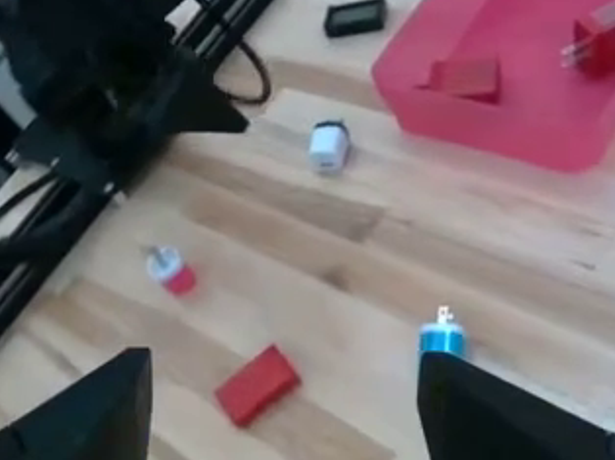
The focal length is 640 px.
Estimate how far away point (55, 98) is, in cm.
59.8
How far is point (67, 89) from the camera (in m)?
0.599
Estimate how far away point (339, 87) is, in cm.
63.8
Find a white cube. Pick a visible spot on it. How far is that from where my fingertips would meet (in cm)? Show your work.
Where the fingertips would meet: pixel (289, 375), depth ≈ 10.9 cm
White cube: pixel (330, 139), depth ≈ 56.5 cm
Forward = object depth - fingertip depth = 56.5 - 10.9 = 45.6 cm
Right of the fingertips ≈ 8.1 cm
Down from the fingertips ≈ -13.2 cm
Total distance = sqrt(forward^2 + right^2 + down^2) = sqrt(45.6^2 + 8.1^2 + (-13.2)^2) = 48.2 cm
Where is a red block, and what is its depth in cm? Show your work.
Pixel: (263, 380)
Edges: (226, 410), (288, 362)
Size in the image = sqrt((288 - 226)^2 + (410 - 362)^2) = 78 px
Actual size ≈ 6.0 cm
Distance = focal length * actual size / size in the image = 640 * 6.0 / 78 = 49.2 cm
